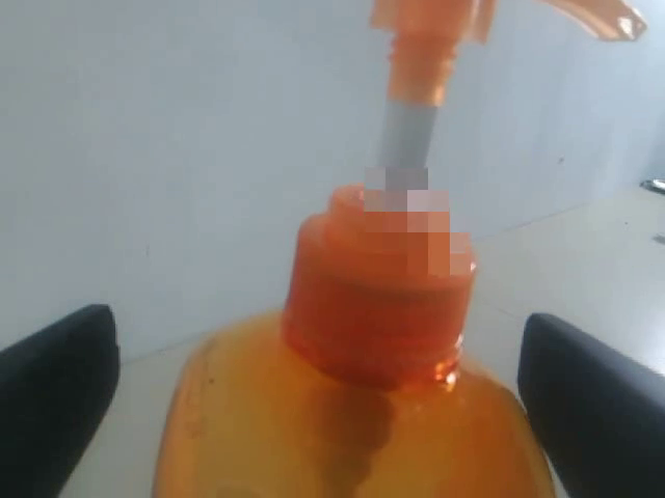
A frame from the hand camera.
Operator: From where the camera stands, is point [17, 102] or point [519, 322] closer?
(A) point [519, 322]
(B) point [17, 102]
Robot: B
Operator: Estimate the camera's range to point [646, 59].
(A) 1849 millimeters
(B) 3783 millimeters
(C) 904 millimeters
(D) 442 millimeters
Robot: C
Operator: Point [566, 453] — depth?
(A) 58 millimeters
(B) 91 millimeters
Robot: B
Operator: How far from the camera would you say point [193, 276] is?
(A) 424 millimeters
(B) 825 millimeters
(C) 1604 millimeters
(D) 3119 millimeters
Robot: A
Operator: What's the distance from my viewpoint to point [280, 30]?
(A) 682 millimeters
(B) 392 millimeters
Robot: B
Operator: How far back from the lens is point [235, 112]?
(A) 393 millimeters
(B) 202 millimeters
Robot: A
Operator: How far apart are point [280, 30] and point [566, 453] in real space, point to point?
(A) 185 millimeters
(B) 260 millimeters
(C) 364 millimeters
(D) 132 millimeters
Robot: C
